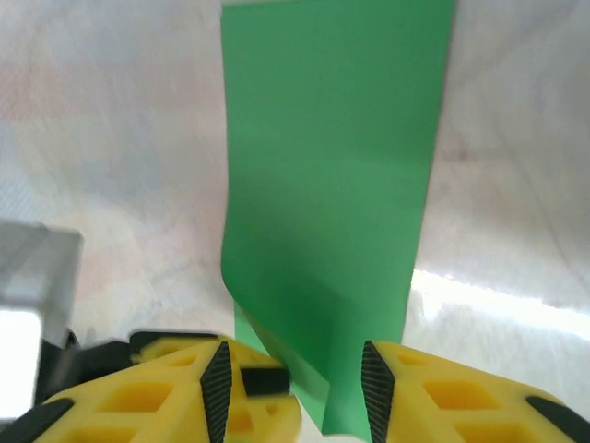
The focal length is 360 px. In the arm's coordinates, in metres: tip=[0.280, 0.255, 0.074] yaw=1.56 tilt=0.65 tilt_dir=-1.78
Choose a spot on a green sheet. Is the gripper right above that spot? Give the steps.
Green sheet: pixel (335, 80)
Where the gripper would land: (393, 267)
Offset right in the image ~ -0.028 m
Offset up in the image ~ 0.069 m
Image right, in the arm's axes = (cos(yaw), sin(yaw)) = (cos(1.56), sin(1.56)) = (0.011, 1.000)
Image up, in the arm's axes = (-sin(yaw), cos(yaw)) = (-1.000, 0.011)
Move = offset right * image right + offset up * image up = -0.028 * (0.011, 1.000) + 0.069 * (-1.000, 0.011) = (-0.069, -0.027) m
Goal = tip + move = (0.280, 0.255) + (-0.069, -0.027) = (0.211, 0.228) m
Length of the move = sqrt((-0.069)**2 + (-0.027)**2) = 0.074 m
Lined up (within 0.02 m)? 0.074 >= 0.02, so no
